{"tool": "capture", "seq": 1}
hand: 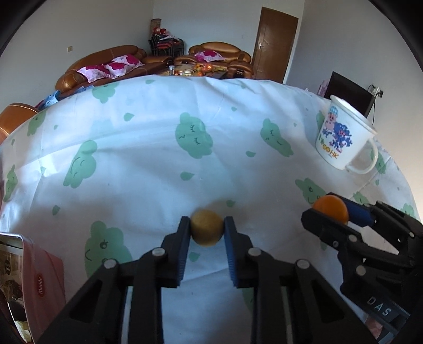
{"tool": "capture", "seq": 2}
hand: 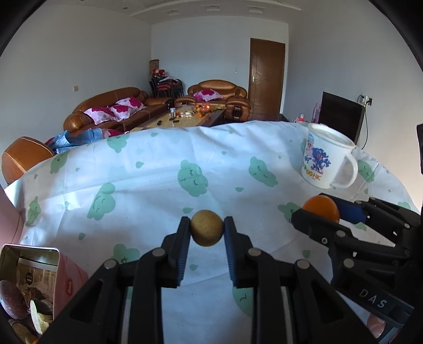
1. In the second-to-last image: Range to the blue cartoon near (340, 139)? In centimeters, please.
16.9 cm
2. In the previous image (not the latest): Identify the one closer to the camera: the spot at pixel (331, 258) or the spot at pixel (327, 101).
The spot at pixel (331, 258)
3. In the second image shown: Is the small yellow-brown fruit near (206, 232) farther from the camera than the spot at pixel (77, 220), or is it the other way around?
The spot at pixel (77, 220)
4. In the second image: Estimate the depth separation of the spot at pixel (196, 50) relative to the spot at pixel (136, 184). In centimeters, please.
280.0 cm
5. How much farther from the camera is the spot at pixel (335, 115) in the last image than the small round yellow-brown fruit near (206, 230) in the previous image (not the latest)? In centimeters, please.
102.3 cm
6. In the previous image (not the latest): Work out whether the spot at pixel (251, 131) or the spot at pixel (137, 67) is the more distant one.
The spot at pixel (137, 67)
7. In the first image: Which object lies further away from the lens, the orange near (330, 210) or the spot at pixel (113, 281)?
The orange near (330, 210)
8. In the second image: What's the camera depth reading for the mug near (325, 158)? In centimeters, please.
20.7 cm
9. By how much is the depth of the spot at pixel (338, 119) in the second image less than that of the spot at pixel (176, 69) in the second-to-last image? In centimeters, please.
43.8 cm
